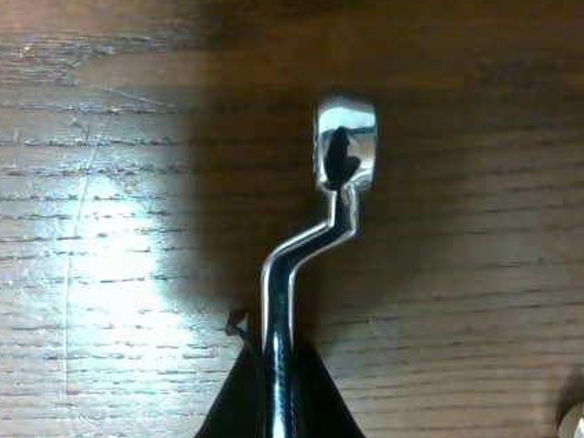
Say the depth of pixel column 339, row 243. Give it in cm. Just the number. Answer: 8.4
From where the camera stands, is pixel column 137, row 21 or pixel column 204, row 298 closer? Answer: pixel column 137, row 21
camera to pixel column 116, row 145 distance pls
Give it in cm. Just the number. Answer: 7.5
